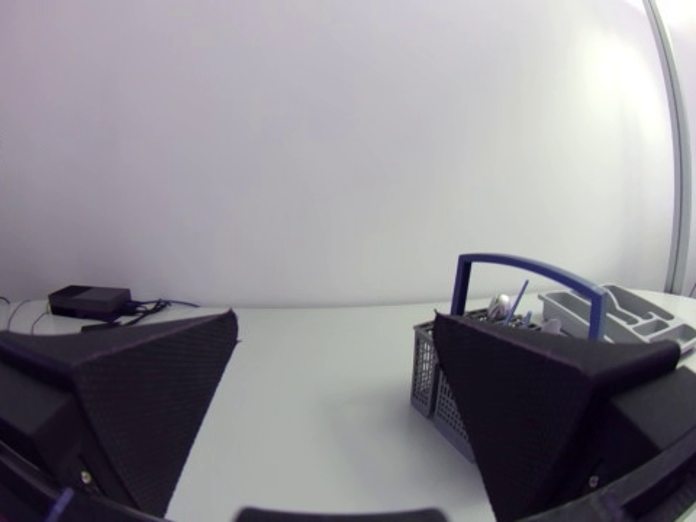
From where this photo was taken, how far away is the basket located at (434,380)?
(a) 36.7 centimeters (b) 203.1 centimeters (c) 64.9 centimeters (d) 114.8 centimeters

a

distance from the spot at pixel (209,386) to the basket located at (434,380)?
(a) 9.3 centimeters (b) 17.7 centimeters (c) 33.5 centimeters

c

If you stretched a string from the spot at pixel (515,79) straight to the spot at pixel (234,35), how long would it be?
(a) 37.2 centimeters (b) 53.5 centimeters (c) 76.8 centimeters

c

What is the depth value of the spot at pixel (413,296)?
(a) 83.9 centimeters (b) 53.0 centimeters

a

